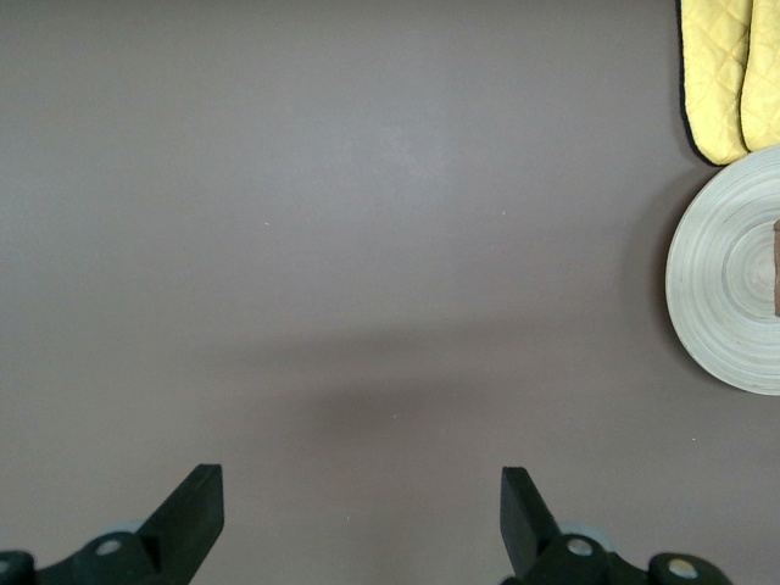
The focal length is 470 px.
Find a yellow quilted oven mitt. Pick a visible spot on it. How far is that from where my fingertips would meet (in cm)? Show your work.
Where the fingertips would meet: at (364, 476), depth ≈ 16.4 cm
Yellow quilted oven mitt: at (716, 24), depth ≈ 52.5 cm
Forward = object depth − fingertip depth = 52.5 − 16.4 = 36.1 cm
Right of the fingertips ≈ 37.1 cm
Down from the fingertips ≈ -36.8 cm
Straight-line distance = √(forward² + right² + down²) = √(36.1² + 37.1² + (-36.8)²) = 63.5 cm
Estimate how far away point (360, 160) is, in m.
0.55
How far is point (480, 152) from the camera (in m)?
0.55
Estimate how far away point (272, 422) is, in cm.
59.0
